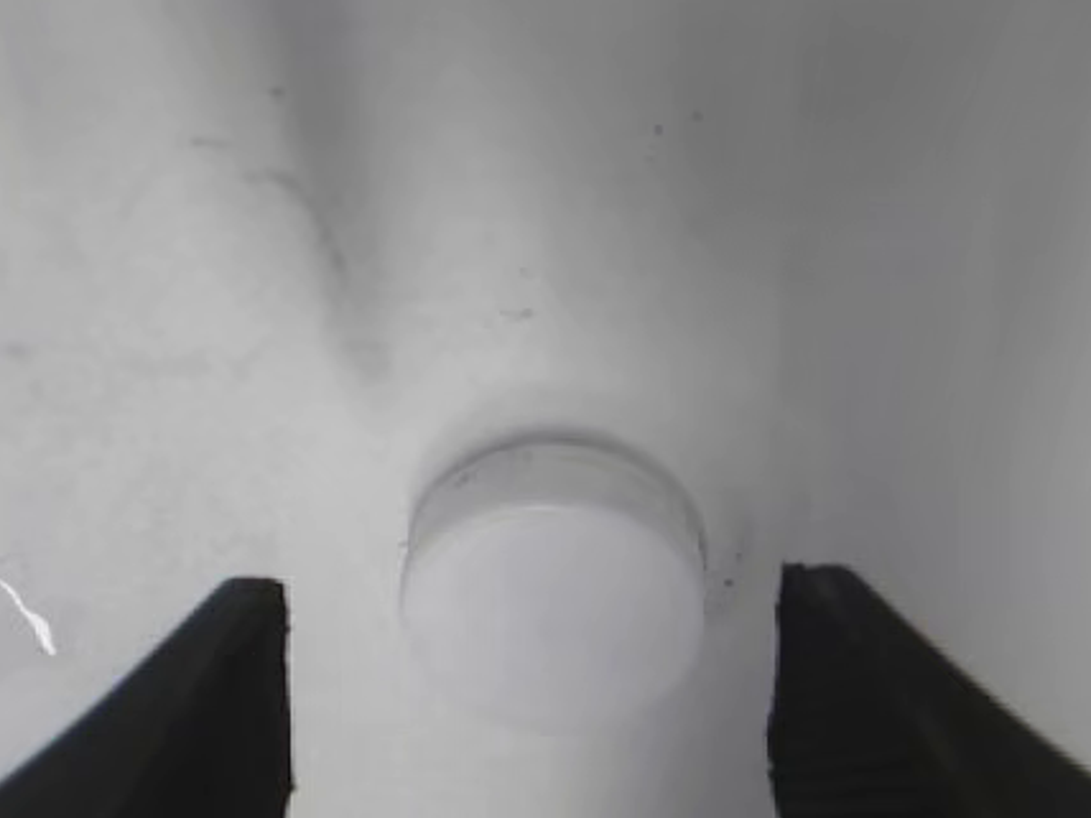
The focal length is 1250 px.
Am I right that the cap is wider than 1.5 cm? yes
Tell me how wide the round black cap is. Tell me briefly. I can't answer that: there isn't a round black cap in the photo.
